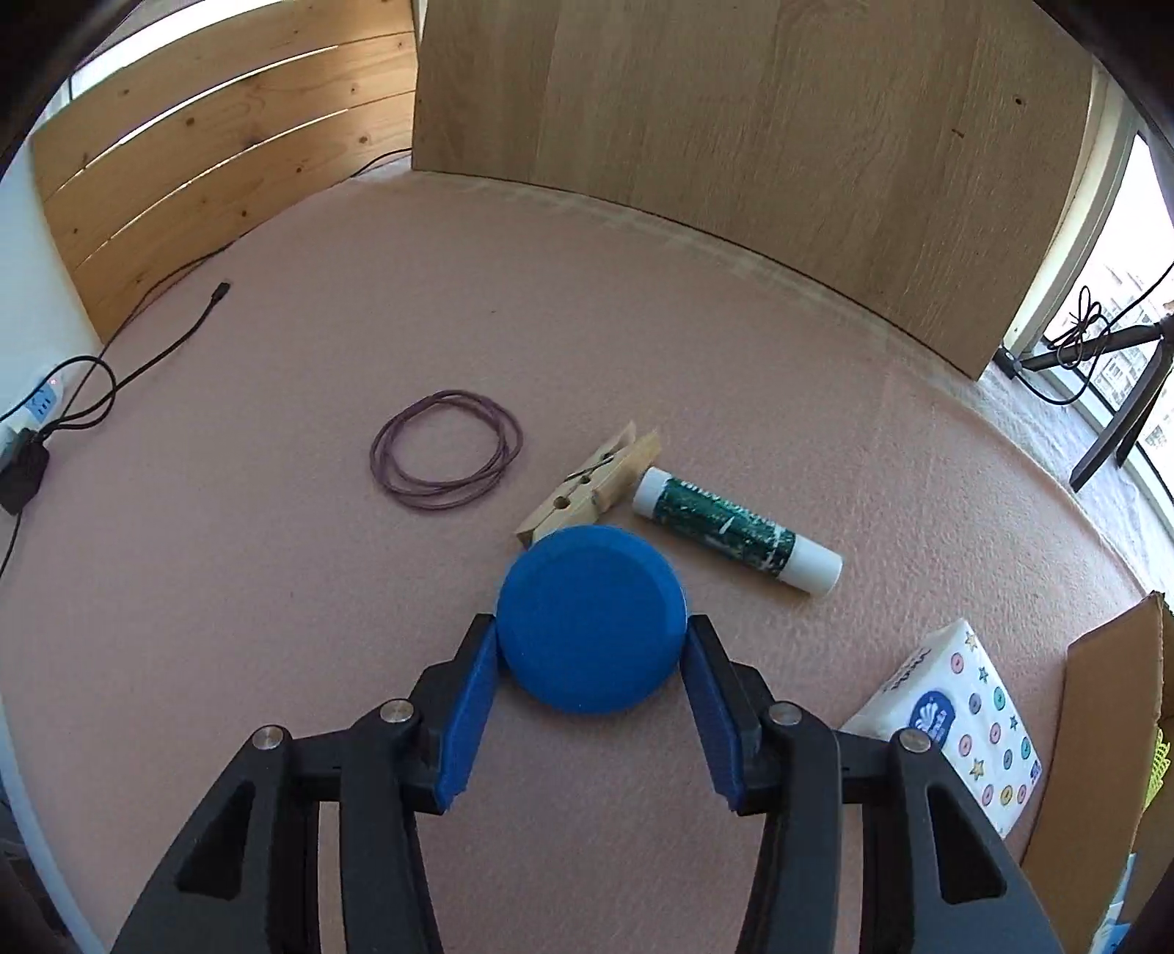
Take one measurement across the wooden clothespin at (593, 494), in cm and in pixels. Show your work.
Actual size ≈ 1.7 cm
Edge pixels: (573, 472), (609, 511)
Size in the image = √((609 - 573)² + (511 - 472)²) = 53 px
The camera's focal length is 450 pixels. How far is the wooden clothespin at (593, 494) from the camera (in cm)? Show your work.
Distance = focal length · actual size / size in the image = 450 · 1.7 / 53 = 14.4 cm
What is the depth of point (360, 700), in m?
0.11
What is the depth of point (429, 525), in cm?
14.3
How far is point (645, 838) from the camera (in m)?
0.10
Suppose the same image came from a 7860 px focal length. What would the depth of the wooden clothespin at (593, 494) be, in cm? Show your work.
Distance = focal length · actual size / size in the image = 7860 · 1.7 / 53 = 252.1 cm
